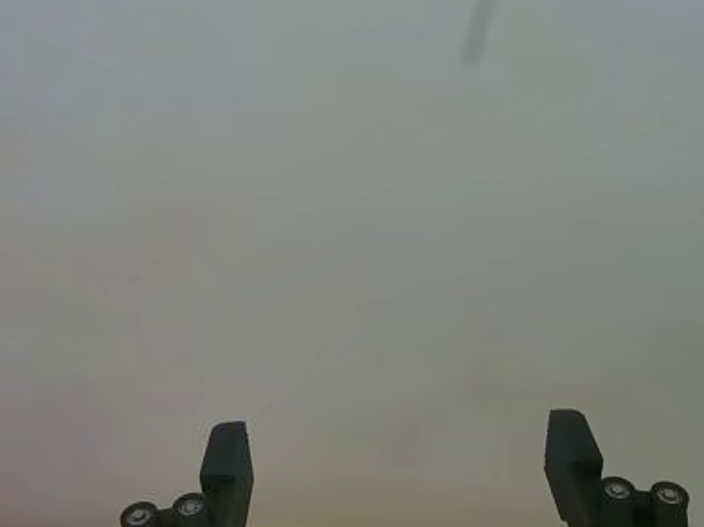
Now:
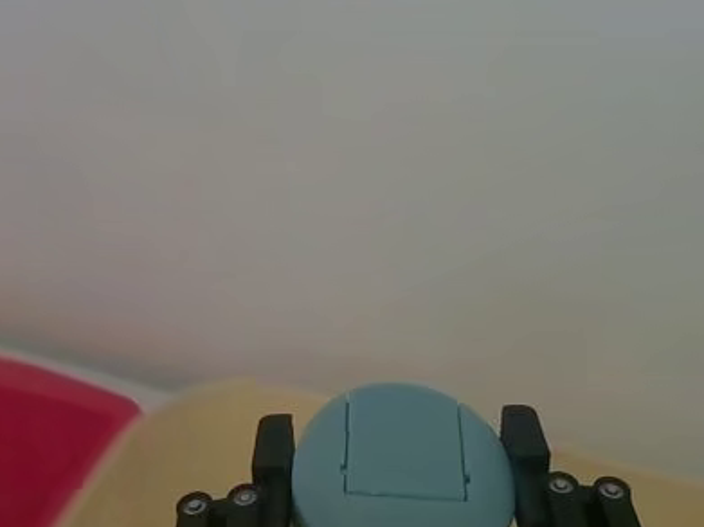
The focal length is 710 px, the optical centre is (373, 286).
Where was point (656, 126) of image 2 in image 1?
[434, 278]
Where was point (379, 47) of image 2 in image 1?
[221, 251]
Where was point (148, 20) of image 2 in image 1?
[46, 254]
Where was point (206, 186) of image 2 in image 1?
[105, 373]
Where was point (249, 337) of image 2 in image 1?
[157, 495]
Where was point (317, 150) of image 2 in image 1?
[188, 332]
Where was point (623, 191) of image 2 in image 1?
[424, 328]
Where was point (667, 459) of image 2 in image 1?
out of view
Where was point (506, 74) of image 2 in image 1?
[317, 257]
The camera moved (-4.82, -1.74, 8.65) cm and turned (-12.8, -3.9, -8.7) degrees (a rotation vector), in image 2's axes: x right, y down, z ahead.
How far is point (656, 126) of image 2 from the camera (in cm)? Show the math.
In image 1: (434, 278)
Lens distortion: small
Corrected for the turn = (434, 278) rotated by (12.8, 3.9, 8.7) degrees = (498, 130)
Disparity in x = 498 − 656 = -158 px
Pixels from centre = 498 − 373 = 125 px
Depth = (focal length × move right − pixels from centre × move ahead) / disparity = (710 × (-4.82) − 125 × 8.65) / (-158) = (-3422.2 − 1081.25) / (-158) = -4503.45 / (-158) = 28.5 cm
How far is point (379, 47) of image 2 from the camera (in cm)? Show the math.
In image 1: (221, 251)
Lens distortion: small
Corrected for the turn = (221, 251) rotated by (12.8, 3.9, 8.7) degrees = (285, 69)
Disparity in x = 285 − 379 = -94 px
Pixels from centre = 285 − 373 = -88 px
Depth = (focal length × move right − pixels from centre × move ahead) / disparity = (710 × (-4.82) − (-88) × 8.65) / (-94) = (-3422.2 − (-761.2)) / (-94) = -2661 / (-94) = 28.3 cm
